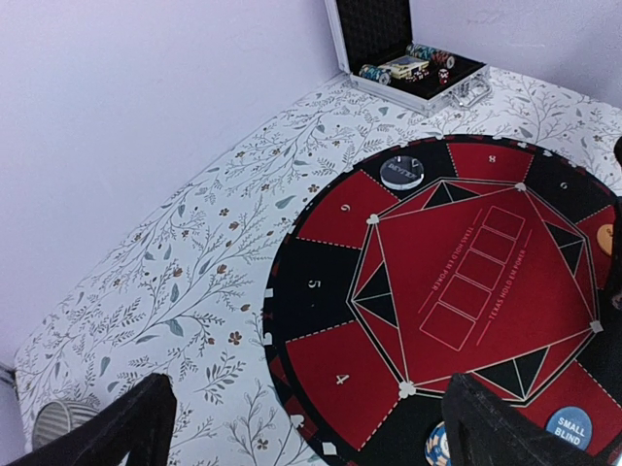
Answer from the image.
Range to pixel (90, 377)? Report lengths in mm. 362
What's the distance from my viewpoint to pixel (438, 244)? Report lengths in mm. 353
Need the closer of pixel (402, 268) and pixel (171, 159) to the camera. pixel (402, 268)
Pick the farther one: pixel (257, 389) or pixel (99, 297). pixel (99, 297)
In the actual world, pixel (90, 377) is how far from pixel (278, 152)? Report lengths in mm. 464
What is the distance between the camera and pixel (278, 152)? Report lengths in mm. 558
How far are pixel (402, 268) and pixel (171, 159) from each other? Report lengths in mm. 427
